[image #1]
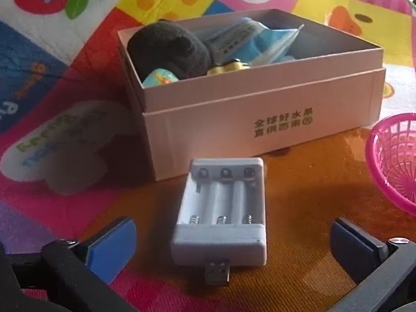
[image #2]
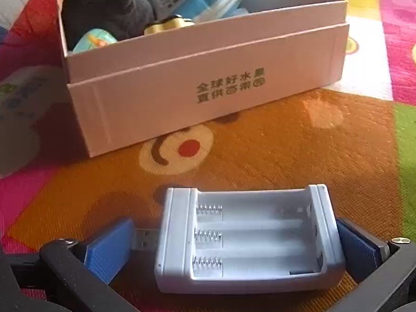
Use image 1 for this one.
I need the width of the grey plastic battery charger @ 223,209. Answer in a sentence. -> Side to side, the width of the grey plastic battery charger @ 223,209 is about 4.9 cm.
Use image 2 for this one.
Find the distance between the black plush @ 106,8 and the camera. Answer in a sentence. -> The black plush @ 106,8 is at a depth of 24.3 cm.
